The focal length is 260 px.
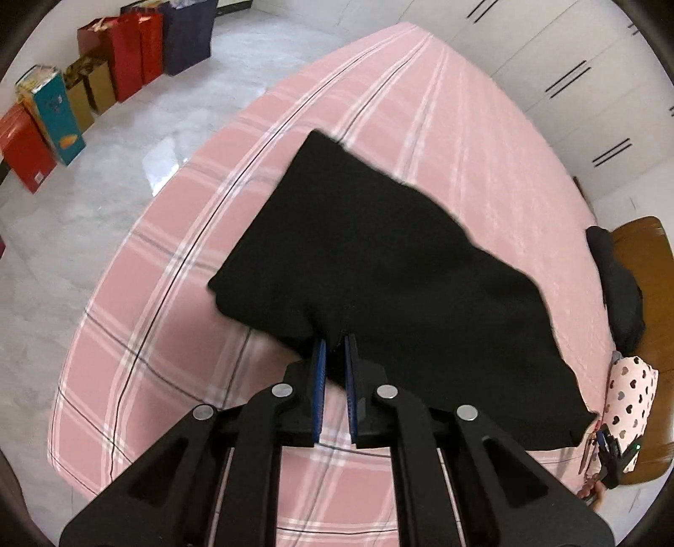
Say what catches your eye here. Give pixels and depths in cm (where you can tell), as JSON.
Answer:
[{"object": "pink bed", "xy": [177, 337], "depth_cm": 14.7}, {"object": "heart-print pillow", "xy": [630, 391]}]

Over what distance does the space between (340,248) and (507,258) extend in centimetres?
28.8

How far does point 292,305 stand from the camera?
14.4cm

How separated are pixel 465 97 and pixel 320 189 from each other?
0.579 m

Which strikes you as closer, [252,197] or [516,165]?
[252,197]

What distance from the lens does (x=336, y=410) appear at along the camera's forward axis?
17.3 cm

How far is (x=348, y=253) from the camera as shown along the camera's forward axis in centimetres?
17.0

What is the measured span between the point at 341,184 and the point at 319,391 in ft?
0.519

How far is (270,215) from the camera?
0.562 feet

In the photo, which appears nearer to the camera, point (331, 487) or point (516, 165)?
point (331, 487)

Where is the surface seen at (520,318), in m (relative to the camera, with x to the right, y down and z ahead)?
(0.185, 0.043, 0.210)

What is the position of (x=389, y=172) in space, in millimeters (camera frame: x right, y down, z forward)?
(58, -110, 259)

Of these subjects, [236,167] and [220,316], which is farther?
[236,167]

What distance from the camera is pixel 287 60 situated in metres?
1.028

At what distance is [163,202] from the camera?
6.54 inches

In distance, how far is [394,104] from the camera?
31.4cm

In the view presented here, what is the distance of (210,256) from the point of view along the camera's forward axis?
0.170m

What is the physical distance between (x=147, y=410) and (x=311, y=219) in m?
0.176
